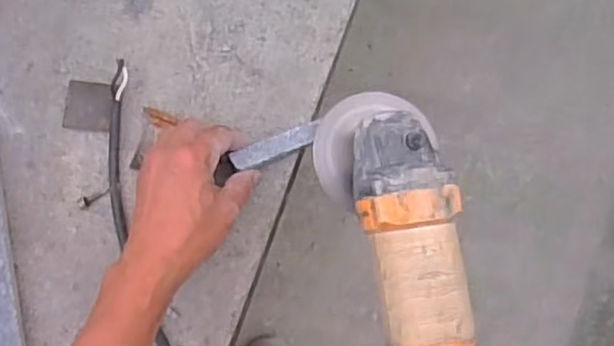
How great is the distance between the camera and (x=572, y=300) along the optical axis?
1.387 metres

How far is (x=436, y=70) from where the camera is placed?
4.531 feet

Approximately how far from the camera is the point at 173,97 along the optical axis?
0.595 m

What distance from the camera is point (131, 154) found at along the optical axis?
57.9cm

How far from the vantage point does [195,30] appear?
1.983ft

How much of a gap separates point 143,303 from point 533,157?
1134 millimetres

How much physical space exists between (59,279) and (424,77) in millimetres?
968

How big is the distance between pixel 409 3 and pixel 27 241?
1036 millimetres

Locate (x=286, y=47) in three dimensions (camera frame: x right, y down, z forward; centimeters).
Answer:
(-2.1, -11.3, 60.5)

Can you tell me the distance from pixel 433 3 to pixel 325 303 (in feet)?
2.130

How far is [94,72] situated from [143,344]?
0.883 ft

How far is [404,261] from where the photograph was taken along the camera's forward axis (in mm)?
491

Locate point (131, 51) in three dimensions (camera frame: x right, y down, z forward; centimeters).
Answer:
(-16.3, -11.2, 59.7)

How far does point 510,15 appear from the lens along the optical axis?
143.3 cm

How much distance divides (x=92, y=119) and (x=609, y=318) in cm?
116.2

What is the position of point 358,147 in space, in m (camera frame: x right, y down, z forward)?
(0.038, -0.020, 0.534)

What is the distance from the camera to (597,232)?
1414 millimetres

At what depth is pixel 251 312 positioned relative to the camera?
1.332 meters
